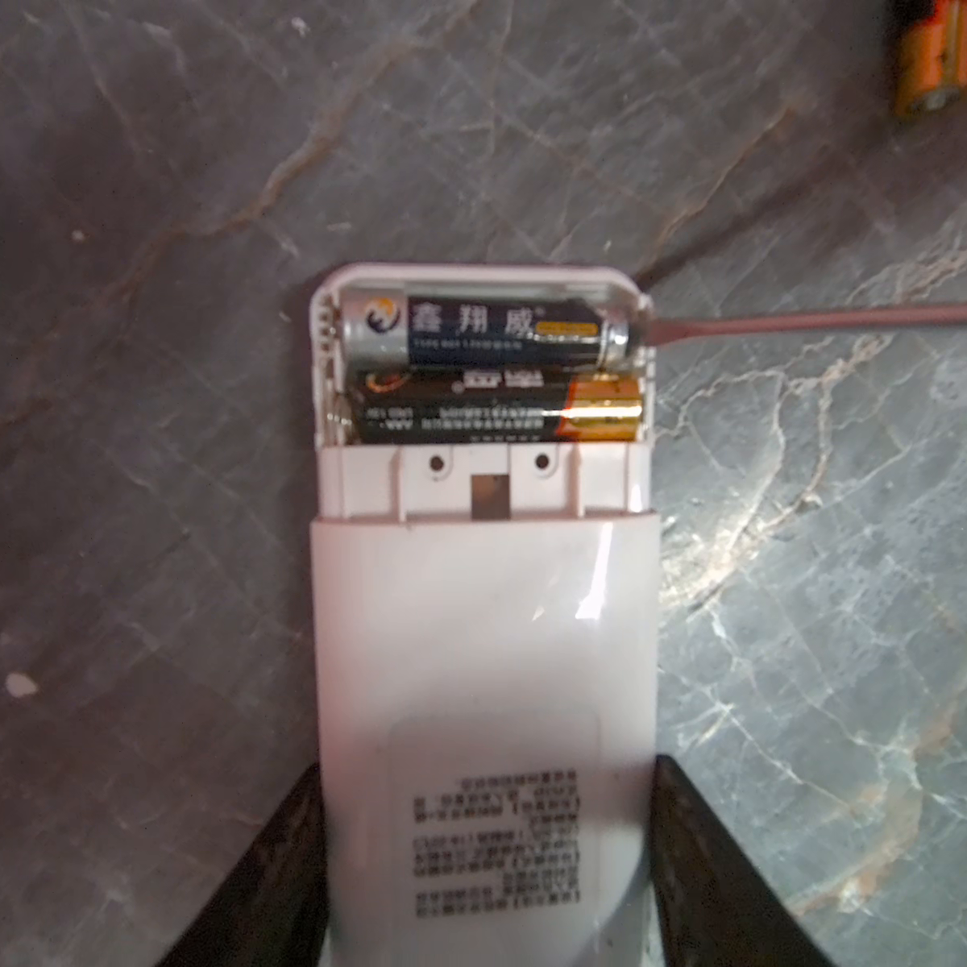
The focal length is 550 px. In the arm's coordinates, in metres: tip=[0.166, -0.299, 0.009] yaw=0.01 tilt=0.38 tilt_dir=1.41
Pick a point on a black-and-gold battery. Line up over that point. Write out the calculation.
Black-and-gold battery: pixel (938, 85)
Where the gripper would land: (484, 794)
Gap right in the image: about 0.072 m
Gap up in the image: about 0.109 m
Image right, in the arm's axes = (cos(yaw), sin(yaw)) = (cos(0.01), sin(0.01)) = (1.000, 0.010)
Image up, in the arm's axes = (-sin(yaw), cos(yaw)) = (-0.010, 1.000)
Move = gap right * image right + gap up * image up = 0.072 * (1.000, 0.010) + 0.109 * (-0.010, 1.000) = (0.071, 0.110) m
Goal = tip + move = (0.166, -0.299) + (0.071, 0.110) = (0.237, -0.189) m
Distance to move = sqrt(0.071^2 + 0.110^2) = 0.131 m
Lined up to begin with (within 0.02 m)? 0.131 >= 0.02, so no
